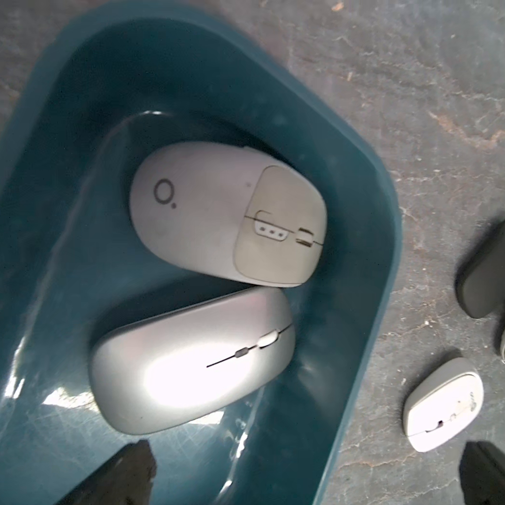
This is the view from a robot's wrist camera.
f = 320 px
Question: The black mouse located at (491, 272) doesn't move. Which way, right or left, does the silver mouse located at (176, 364) need to travel in the image to reach it?
a) right
b) left
Answer: a)

Question: To reach where the silver mouse located at (176, 364) sits, must the black mouse located at (491, 272) move closer to the camera or farther from the camera?
a) closer
b) farther
Answer: a)

